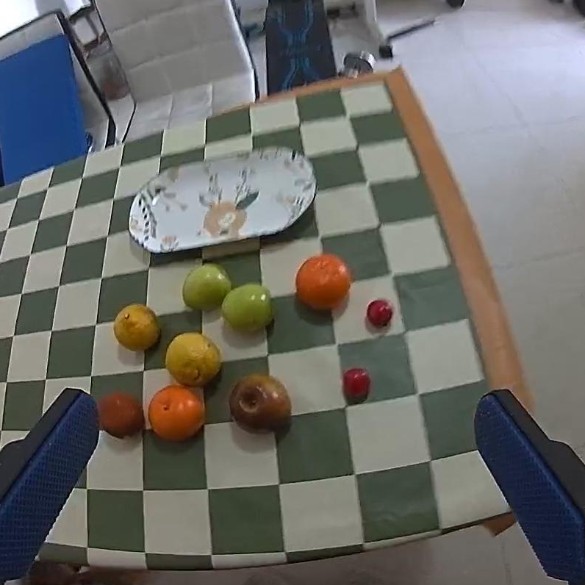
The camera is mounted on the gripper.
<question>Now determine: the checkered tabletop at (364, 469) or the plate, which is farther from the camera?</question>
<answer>The plate</answer>
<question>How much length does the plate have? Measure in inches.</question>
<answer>11.3 in</answer>
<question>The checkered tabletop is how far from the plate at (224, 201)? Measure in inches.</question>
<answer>16.9 in</answer>
